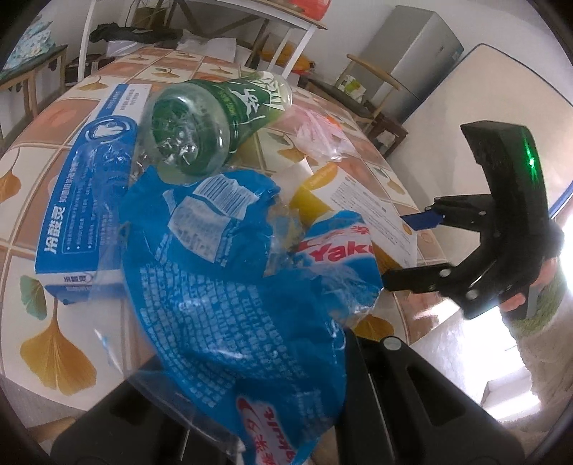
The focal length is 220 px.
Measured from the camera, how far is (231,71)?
0.384 metres

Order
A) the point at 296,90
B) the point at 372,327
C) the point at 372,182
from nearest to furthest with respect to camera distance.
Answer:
the point at 372,327 < the point at 372,182 < the point at 296,90

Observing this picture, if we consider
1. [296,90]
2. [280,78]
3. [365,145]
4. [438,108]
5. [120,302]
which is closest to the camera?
[120,302]

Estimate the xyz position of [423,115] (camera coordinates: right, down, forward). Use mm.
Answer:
(1217, -1011, 1513)

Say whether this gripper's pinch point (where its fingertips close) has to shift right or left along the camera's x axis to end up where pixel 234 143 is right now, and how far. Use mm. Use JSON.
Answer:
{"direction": "left", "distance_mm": 35}

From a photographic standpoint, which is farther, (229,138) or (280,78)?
(280,78)

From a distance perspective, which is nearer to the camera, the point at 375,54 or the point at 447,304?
the point at 447,304

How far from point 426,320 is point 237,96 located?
0.258m

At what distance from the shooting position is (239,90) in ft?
0.462

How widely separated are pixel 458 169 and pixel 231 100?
5.696 feet

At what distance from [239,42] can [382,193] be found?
1.722 metres

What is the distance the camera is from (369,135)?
1414 millimetres

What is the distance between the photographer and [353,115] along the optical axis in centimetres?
104.9

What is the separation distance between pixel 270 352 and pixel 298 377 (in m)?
0.013

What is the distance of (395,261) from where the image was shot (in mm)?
145

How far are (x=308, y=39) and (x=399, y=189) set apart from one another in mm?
859

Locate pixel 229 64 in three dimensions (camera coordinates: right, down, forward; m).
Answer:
(-0.148, -0.413, 0.426)

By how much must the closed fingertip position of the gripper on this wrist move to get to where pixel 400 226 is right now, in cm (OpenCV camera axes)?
(10.0, -3.6, 4.8)

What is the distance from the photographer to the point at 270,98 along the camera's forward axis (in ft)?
0.585

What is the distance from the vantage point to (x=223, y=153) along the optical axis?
0.421ft

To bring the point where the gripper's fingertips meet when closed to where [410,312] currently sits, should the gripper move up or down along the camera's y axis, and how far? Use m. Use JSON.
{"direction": "down", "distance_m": 0.043}

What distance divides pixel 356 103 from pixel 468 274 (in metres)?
1.453

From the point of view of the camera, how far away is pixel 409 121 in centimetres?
164.2

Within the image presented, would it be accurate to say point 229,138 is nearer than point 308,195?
Yes

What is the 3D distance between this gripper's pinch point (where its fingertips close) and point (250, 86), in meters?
0.163

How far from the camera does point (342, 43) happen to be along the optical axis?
1.623 m

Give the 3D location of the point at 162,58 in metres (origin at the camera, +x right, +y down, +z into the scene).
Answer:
(-0.275, -0.372, 0.312)
